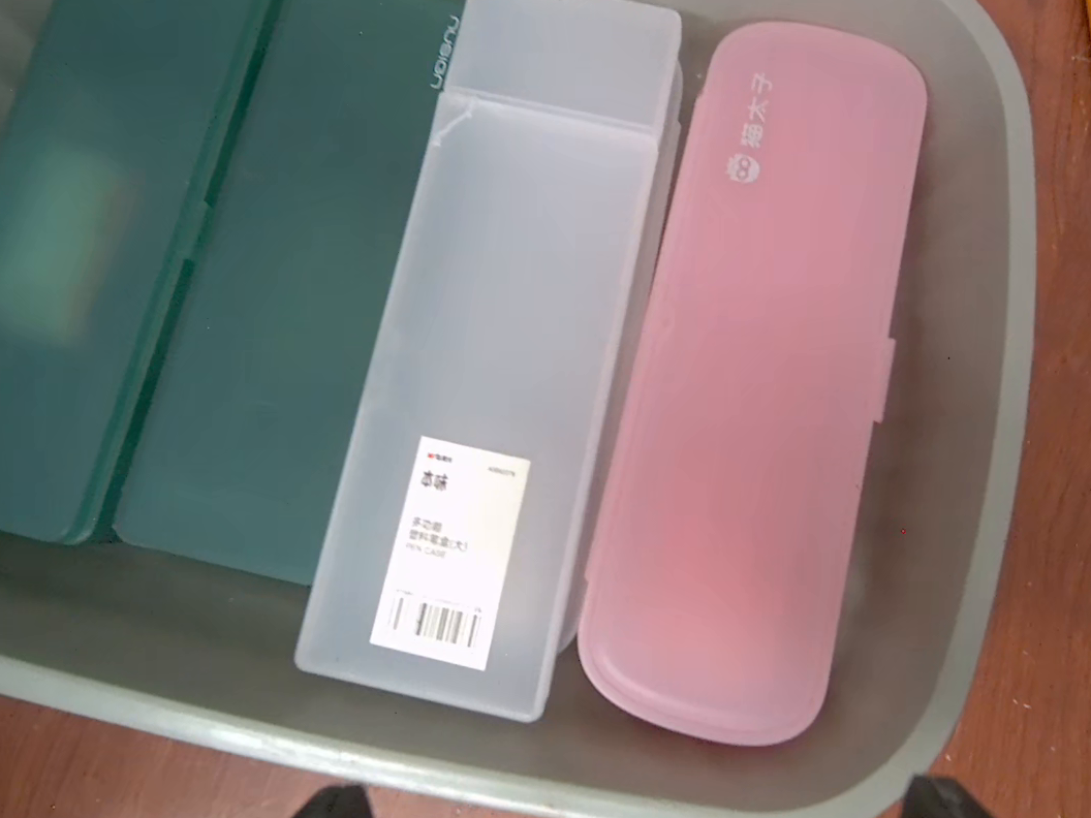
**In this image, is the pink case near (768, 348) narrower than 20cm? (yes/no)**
yes

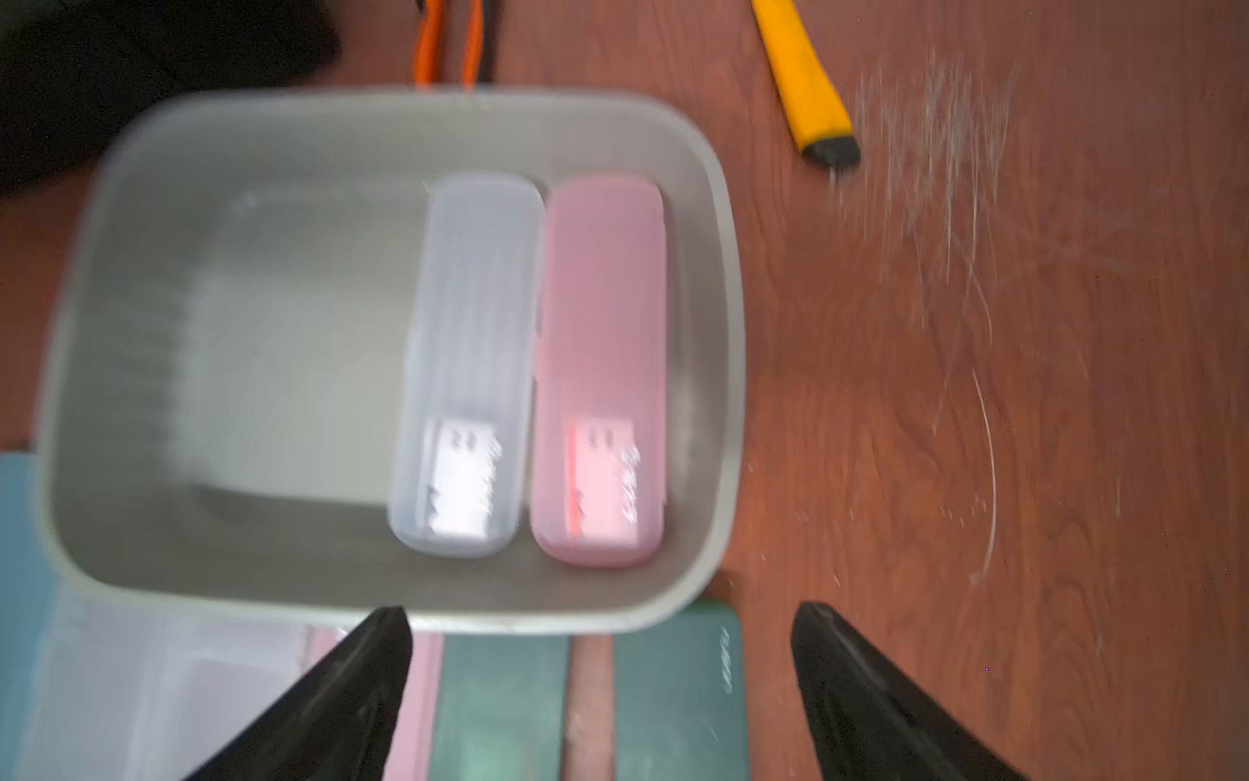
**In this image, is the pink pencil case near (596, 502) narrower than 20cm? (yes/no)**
yes

